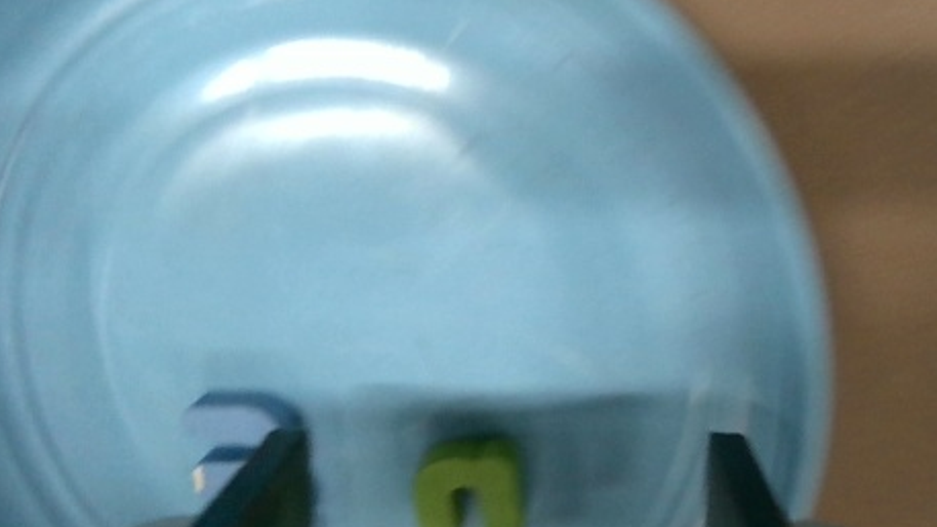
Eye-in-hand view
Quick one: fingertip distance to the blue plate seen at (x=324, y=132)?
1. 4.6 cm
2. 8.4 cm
2
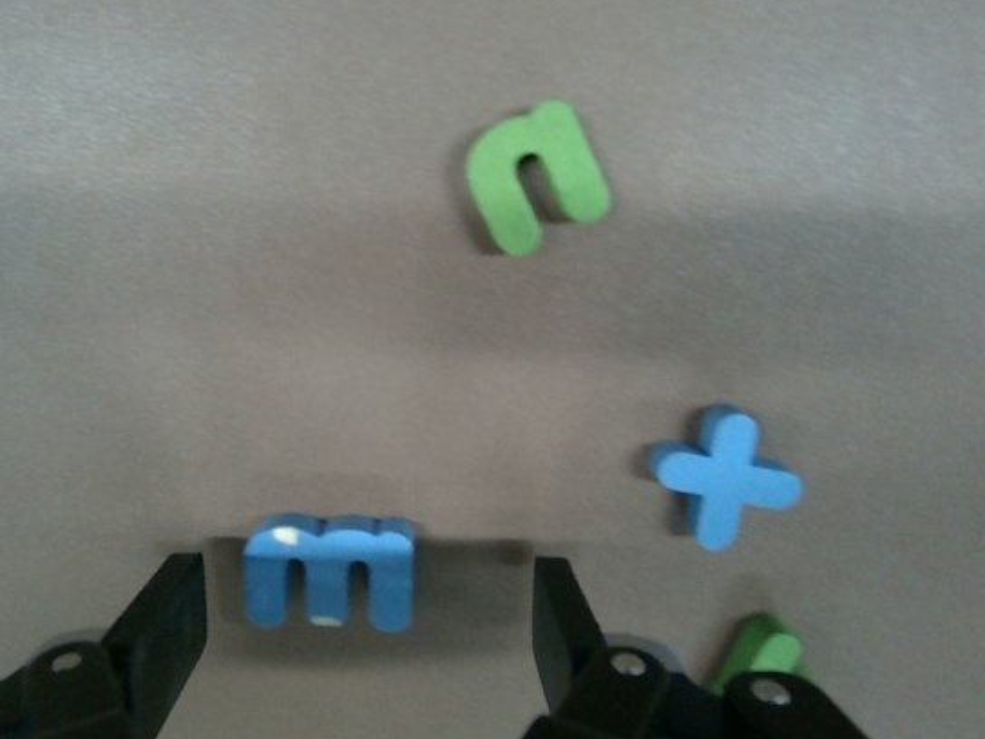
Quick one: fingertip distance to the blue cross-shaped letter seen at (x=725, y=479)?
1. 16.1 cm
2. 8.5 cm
2
